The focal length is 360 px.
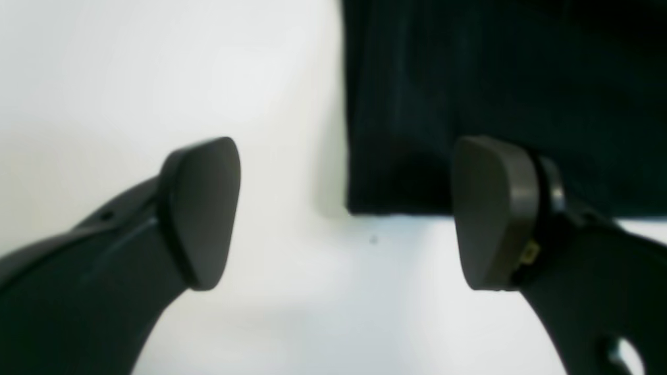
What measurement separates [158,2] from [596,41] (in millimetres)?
198

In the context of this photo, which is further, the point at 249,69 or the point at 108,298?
the point at 249,69

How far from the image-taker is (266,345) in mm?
145

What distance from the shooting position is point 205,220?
0.292ft

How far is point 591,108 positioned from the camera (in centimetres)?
12.4

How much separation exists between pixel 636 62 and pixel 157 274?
0.548ft

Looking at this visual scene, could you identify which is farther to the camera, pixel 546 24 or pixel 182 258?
pixel 546 24

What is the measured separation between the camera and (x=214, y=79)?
0.17 meters

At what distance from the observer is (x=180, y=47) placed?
17.6cm

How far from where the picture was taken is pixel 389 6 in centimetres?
14.5

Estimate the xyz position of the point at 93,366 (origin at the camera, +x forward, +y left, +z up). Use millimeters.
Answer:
(65, 42, -31)

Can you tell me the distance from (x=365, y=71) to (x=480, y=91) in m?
0.05

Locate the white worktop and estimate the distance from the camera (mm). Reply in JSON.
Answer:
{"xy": [125, 74], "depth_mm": 181}

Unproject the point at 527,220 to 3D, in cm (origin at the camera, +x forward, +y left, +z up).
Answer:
(6.8, -3.8, -0.6)

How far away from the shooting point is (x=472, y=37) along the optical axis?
0.456 feet

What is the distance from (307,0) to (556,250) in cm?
14.7

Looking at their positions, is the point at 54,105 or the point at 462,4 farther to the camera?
the point at 54,105

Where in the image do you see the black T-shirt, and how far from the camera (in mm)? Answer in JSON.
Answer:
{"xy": [552, 74], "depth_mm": 129}

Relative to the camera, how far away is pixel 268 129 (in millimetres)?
158
